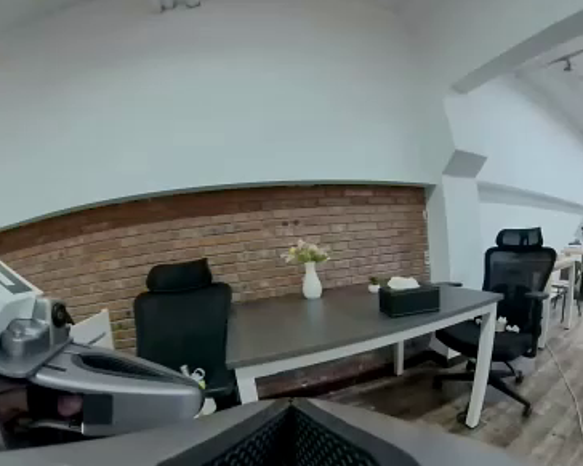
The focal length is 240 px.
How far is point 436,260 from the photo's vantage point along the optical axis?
169.6cm

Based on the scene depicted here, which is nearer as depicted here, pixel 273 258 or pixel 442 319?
pixel 442 319

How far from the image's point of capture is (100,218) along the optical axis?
1205 millimetres

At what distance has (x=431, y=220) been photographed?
1.742 meters

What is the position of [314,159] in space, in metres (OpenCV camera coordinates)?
(0.134, -0.436, 1.428)

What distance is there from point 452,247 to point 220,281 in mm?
1639

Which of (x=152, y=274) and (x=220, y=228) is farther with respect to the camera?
(x=220, y=228)

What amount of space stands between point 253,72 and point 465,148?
1.486m

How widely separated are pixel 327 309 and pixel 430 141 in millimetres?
1528

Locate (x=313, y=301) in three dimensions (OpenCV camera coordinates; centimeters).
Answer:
(11.1, 35.2, 120.2)

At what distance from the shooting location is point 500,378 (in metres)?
1.012

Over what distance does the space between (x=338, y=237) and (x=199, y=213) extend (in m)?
0.875

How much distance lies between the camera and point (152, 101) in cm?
120.5

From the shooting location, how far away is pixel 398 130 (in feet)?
5.321

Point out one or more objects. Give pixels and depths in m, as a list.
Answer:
- tissue box [409, 297]: 0.802 m

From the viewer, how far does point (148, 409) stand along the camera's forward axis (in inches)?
3.97

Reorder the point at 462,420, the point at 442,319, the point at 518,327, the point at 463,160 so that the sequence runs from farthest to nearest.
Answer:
the point at 463,160 → the point at 518,327 → the point at 462,420 → the point at 442,319

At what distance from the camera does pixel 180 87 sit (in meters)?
1.252
